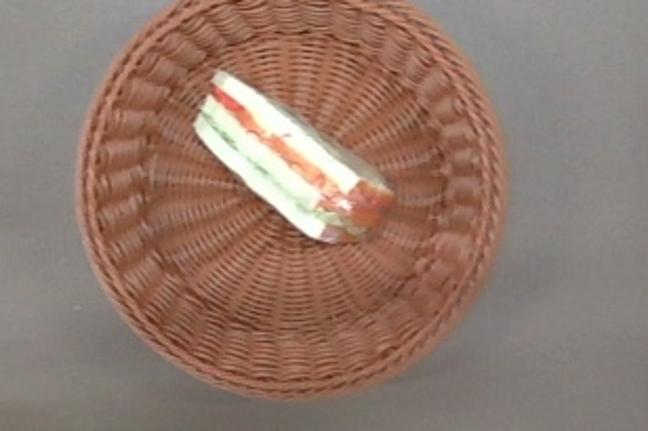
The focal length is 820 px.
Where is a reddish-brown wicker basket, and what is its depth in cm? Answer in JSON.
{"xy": [268, 312], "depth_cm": 62.1}
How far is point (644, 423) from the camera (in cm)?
65.6
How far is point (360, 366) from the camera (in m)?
0.596
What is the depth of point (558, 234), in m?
0.620
